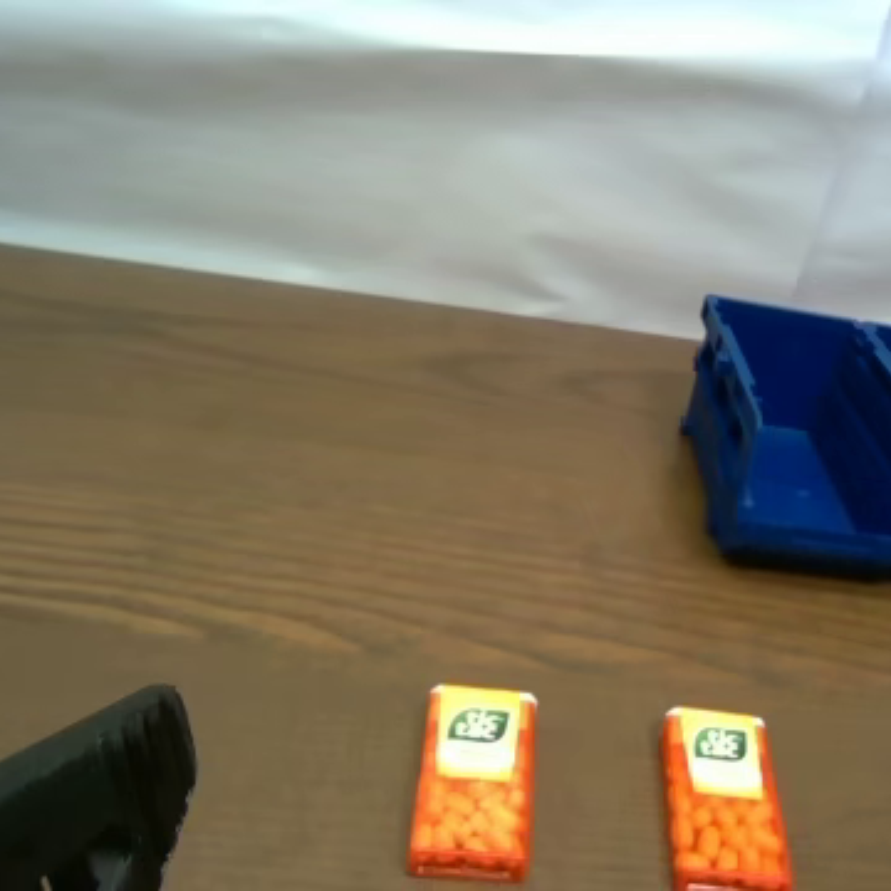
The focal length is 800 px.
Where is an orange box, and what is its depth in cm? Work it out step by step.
Location: (476, 763)
Edge pixels: (419, 779), (530, 787)
Size in pixels = sqrt((530 - 419)**2 + (787 - 779)**2) = 111 px
Real size ~ 3.7 cm
Depth = focal length * real size / size in pixels = 800 * 3.7 / 111 = 26.7 cm
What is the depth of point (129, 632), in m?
0.307
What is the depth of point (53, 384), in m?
0.439
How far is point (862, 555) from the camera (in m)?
0.383
